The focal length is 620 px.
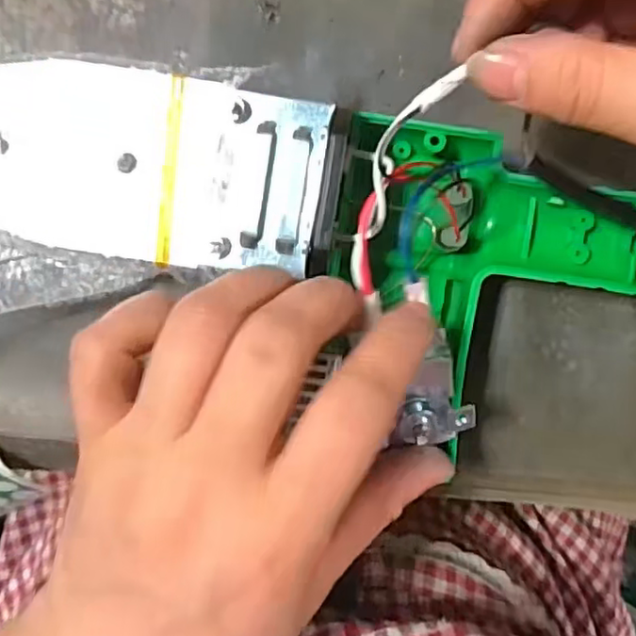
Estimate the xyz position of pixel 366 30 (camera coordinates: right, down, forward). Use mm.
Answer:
(19, -107, 218)

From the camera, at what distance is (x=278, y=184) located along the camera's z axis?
0.20 metres

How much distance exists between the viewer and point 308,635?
0.24m

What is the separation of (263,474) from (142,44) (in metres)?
0.15

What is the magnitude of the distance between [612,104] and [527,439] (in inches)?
5.53

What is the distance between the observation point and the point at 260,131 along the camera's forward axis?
19.4cm

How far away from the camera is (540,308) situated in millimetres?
228

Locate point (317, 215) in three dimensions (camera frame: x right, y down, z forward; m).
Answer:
(0.001, -0.034, 0.198)

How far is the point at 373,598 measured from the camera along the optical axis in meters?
0.28

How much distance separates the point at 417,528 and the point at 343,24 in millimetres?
224

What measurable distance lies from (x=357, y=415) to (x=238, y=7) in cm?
15.3

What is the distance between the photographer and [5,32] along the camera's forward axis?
21.9 cm

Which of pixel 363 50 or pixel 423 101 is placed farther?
pixel 363 50

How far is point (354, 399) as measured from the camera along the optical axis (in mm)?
155

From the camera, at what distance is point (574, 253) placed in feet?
0.68

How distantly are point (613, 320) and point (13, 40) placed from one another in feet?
0.79

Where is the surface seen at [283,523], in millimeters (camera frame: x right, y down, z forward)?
(-7, 46, 151)

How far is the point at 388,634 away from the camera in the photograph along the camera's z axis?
24.3 cm

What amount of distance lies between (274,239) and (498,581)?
0.680ft
